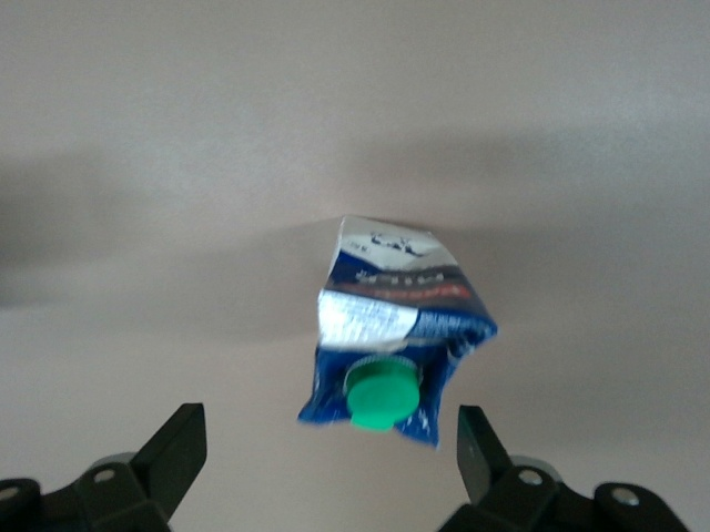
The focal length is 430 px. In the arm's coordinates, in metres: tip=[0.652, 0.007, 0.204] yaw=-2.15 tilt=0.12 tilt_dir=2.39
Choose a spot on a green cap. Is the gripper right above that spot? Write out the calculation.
Green cap: at (381, 382)
Going straight down, the gripper lands at: (334, 411)
Gap right in the image ~ 0.019 m
Gap up in the image ~ 0.018 m
Image right, in the arm's axes = (cos(yaw), sin(yaw)) = (cos(-2.15), sin(-2.15)) = (-0.547, -0.837)
Image up, in the arm's axes = (-sin(yaw), cos(yaw)) = (0.837, -0.547)
Move = gap right * image right + gap up * image up = 0.019 * (-0.547, -0.837) + 0.018 * (0.837, -0.547) = (0.005, -0.026) m
Target = tip + move = (0.652, 0.007) + (0.005, -0.026) = (0.657, -0.019) m
Length of the move = sqrt(0.005**2 + (-0.026)**2) = 0.026 m
Lined up (within 0.02 m)? 0.026 >= 0.02, so no
